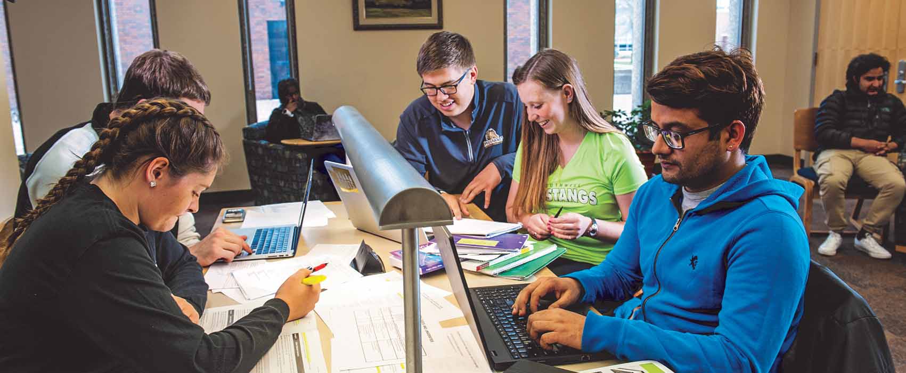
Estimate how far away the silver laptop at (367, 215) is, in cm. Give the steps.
Endpoints: (326, 161), (419, 244)
Actual span ≈ 42.0 cm
Span in the image = sqrt((419 - 326)^2 + (244 - 161)^2) = 125 px
Focal length ≈ 630 px
Depth = focal length * actual span / span in the image = 630 * 42.0 / 125 = 211.7 cm
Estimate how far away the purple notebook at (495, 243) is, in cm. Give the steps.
Endpoints: (453, 241), (525, 241)
Actual span ≈ 20.9 cm
Span in the image = 525 - 453 = 72 px
Depth = focal length * actual span / span in the image = 630 * 20.9 / 72 = 182.9 cm
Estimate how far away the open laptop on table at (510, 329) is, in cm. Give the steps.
Endpoints: (437, 228), (590, 362)
Actual span ≈ 37.7 cm
Span in the image = sqrt((590 - 437)^2 + (362 - 228)^2) = 203 px
Depth = focal length * actual span / span in the image = 630 * 37.7 / 203 = 117.0 cm
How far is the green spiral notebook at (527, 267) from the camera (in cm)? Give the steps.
Endpoints: (492, 276), (565, 248)
Actual span ≈ 20.8 cm
Span in the image = sqrt((565 - 492)^2 + (276 - 248)^2) = 78 px
Depth = focal length * actual span / span in the image = 630 * 20.8 / 78 = 168.0 cm
